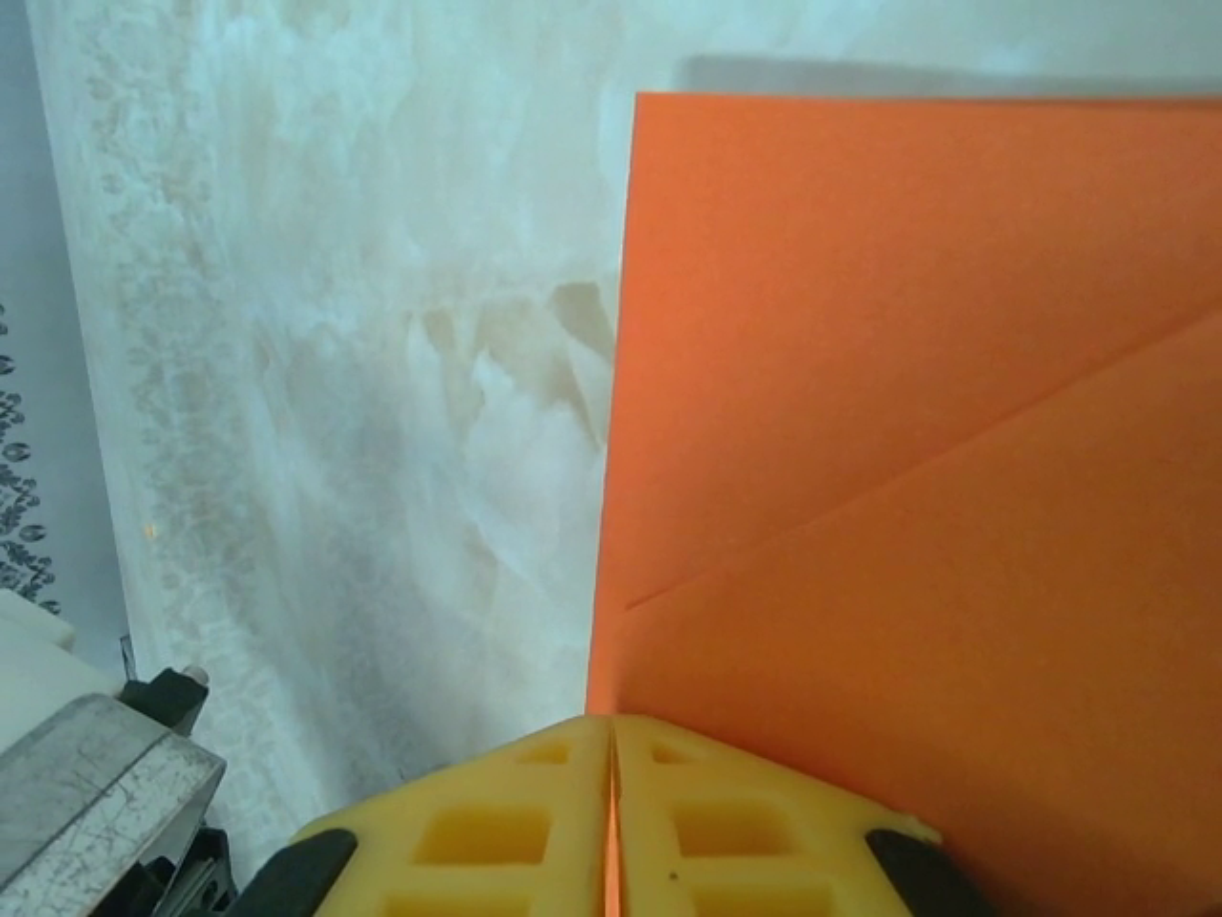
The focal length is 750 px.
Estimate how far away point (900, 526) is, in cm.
6.4
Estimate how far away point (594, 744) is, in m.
0.080
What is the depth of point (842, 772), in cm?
7.2
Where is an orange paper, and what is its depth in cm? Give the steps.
Location: (917, 383)
Endpoints: (904, 809), (912, 103)
Size in the image = √((912 - 904)² + (809 - 103)²) = 706 px
Actual size ≈ 6.0 cm
Depth = focal length · actual size / size in the image = 750 · 6.0 / 706 = 6.4 cm
